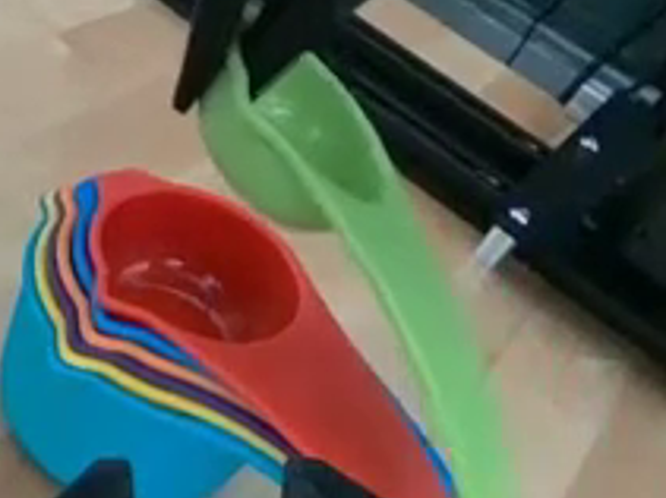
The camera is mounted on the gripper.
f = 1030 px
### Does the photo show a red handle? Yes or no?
Yes.

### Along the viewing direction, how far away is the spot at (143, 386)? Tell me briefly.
The range from the camera to the spot at (143, 386) is 24.5 cm.

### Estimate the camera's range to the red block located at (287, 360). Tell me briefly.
I can't spot any red block.

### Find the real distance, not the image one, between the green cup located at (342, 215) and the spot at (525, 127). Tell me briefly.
The green cup located at (342, 215) and the spot at (525, 127) are 36.9 cm apart.

